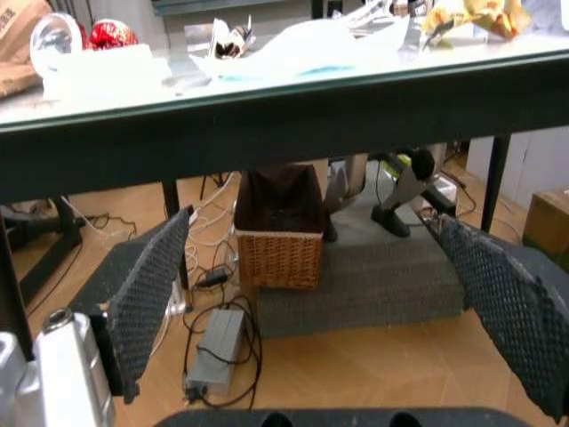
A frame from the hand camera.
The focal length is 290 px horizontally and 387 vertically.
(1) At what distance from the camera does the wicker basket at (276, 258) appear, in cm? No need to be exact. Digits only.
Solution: 105
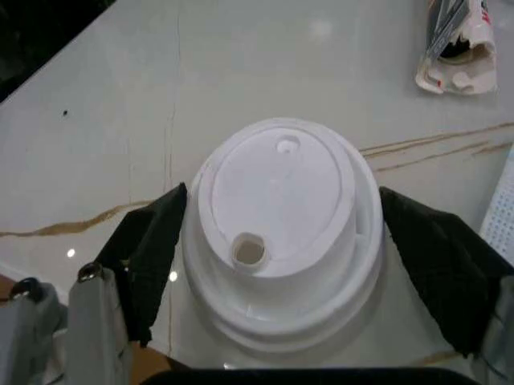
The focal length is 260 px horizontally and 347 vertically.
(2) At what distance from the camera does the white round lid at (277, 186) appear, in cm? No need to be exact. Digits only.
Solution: 11
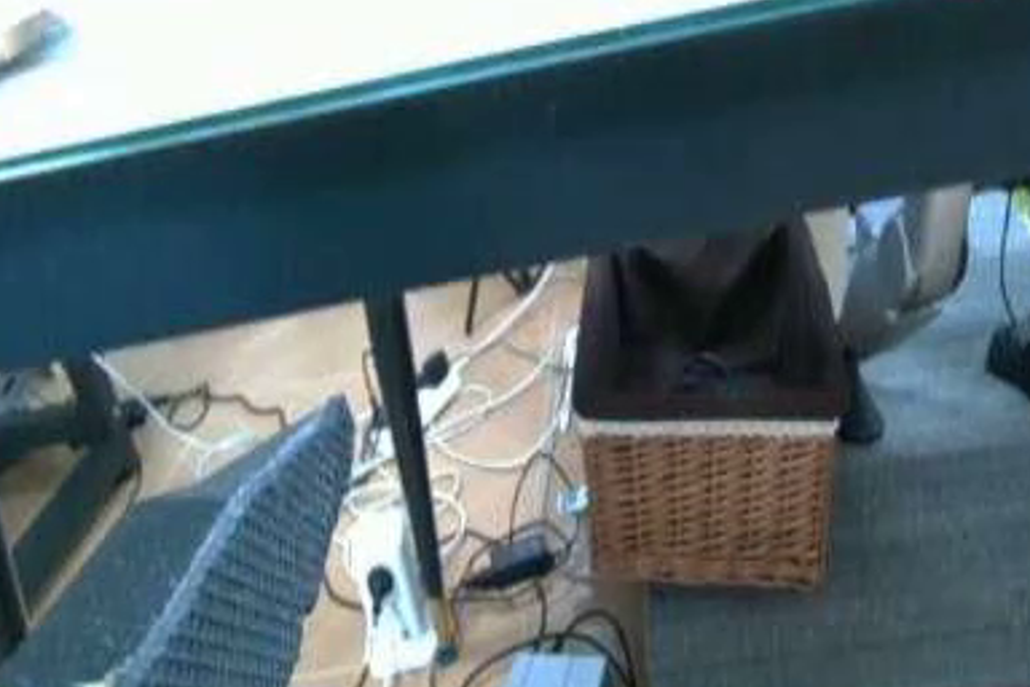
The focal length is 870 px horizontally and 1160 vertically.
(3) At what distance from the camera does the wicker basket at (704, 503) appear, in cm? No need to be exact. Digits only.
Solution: 106
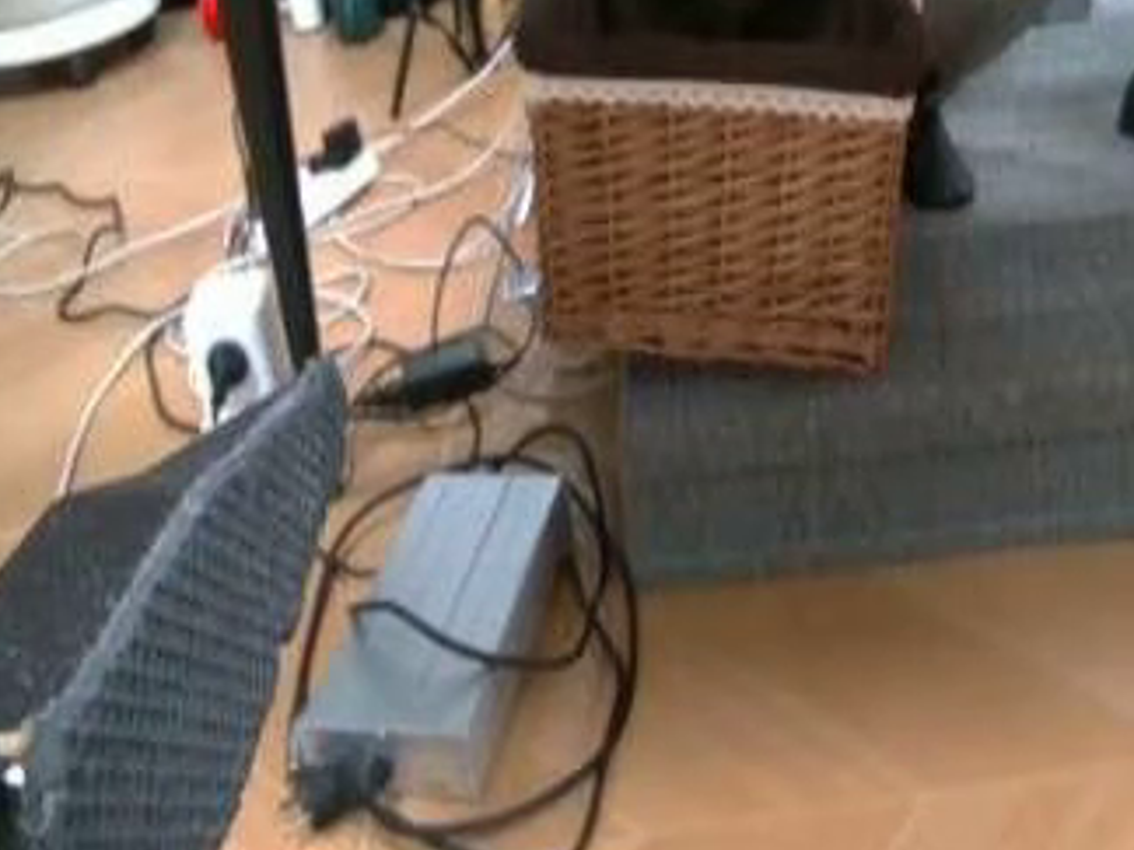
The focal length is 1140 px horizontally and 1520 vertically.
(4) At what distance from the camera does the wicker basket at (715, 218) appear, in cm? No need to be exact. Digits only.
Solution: 92
